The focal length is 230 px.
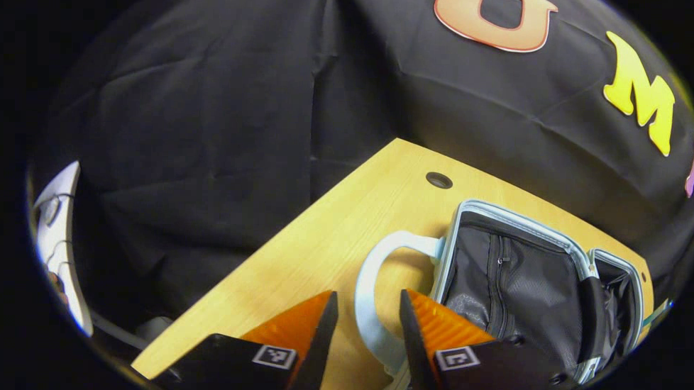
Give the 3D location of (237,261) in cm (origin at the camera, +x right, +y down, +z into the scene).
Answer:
(-37.4, 24.5, 67.1)

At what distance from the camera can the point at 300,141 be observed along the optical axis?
0.596 m

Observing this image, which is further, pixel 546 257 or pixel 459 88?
pixel 459 88

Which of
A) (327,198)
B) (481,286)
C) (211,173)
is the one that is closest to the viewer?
(481,286)

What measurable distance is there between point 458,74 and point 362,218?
398 millimetres

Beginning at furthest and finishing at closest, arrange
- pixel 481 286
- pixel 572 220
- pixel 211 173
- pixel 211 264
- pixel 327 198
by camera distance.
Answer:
pixel 211 264
pixel 211 173
pixel 572 220
pixel 327 198
pixel 481 286

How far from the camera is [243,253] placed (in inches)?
27.46

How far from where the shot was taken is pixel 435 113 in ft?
1.457

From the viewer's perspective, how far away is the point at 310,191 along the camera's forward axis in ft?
2.274

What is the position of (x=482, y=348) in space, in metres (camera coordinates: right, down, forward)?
(0.050, 0.069, 0.057)

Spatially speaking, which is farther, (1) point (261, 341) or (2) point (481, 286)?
(2) point (481, 286)

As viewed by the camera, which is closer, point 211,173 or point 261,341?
point 261,341

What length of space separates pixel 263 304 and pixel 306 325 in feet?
0.260

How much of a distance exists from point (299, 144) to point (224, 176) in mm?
232

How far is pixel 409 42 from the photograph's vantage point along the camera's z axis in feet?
1.254

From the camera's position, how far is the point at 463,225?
232 mm

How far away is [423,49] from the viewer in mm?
378

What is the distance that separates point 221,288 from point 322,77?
55.8cm

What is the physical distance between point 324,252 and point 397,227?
3.78 inches

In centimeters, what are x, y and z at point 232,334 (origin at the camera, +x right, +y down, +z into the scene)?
(-9.3, 11.8, 12.7)

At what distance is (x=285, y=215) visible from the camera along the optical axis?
27.64 inches

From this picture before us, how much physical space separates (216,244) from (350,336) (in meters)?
0.667

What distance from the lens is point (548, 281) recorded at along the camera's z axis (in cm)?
17.1
